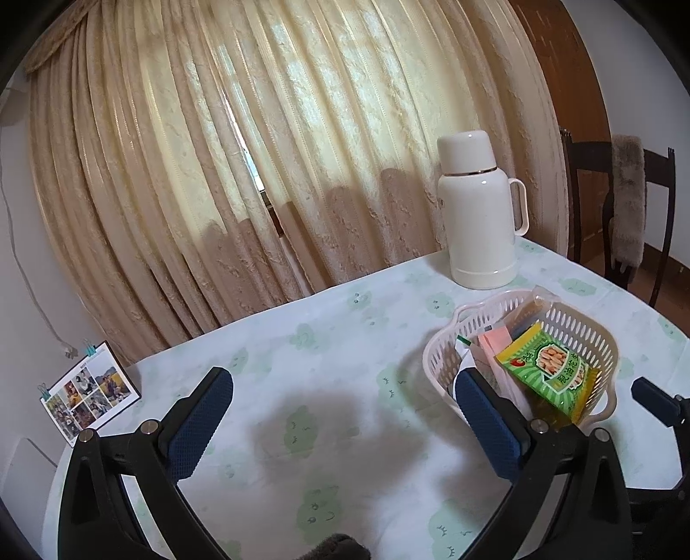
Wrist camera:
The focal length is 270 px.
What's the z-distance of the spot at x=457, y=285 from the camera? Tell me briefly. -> The depth of the spot at x=457, y=285 is 0.425 meters.
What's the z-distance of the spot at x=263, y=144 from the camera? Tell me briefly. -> The depth of the spot at x=263, y=144 is 0.733 meters.
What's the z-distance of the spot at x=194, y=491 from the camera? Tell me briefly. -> The depth of the spot at x=194, y=491 is 0.215 meters.
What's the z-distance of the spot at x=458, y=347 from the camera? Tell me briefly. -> The depth of the spot at x=458, y=347 is 0.213 meters.
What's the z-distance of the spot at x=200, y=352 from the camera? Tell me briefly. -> The depth of the spot at x=200, y=352 is 0.476 meters.
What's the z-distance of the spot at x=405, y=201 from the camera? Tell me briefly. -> The depth of the spot at x=405, y=201 is 0.924 meters.
